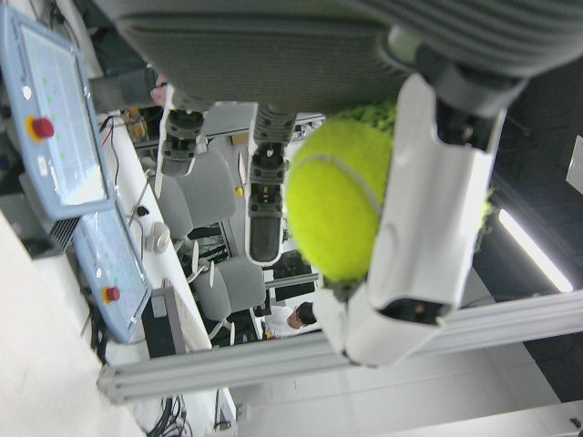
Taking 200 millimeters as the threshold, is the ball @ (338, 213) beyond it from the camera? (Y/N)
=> N
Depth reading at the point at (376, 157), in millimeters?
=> 97 millimeters
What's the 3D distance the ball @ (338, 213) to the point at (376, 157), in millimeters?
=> 17 millimeters
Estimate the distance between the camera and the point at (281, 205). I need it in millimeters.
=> 215 millimeters
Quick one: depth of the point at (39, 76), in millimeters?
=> 622 millimeters
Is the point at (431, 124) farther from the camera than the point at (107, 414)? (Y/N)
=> N
